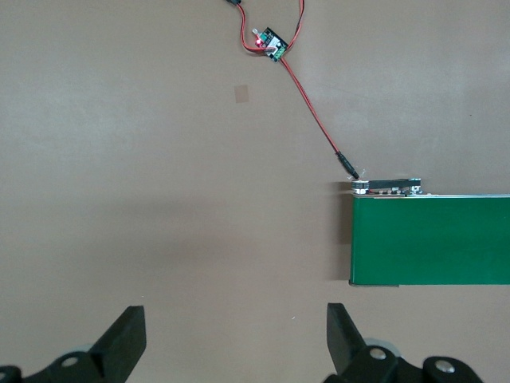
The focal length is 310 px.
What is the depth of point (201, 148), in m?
0.566
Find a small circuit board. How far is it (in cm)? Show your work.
Position in the image: (268, 39)
Endpoints: (258, 30), (282, 55)
Apparent size = √((282 − 258)² + (55 − 30)²) = 35 px
Actual size ≈ 6.0 cm
Depth = focal length × actual size ÷ apparent size = 310 × 6.0 ÷ 35 = 53.1 cm
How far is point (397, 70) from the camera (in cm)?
53.0
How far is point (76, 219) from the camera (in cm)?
59.6
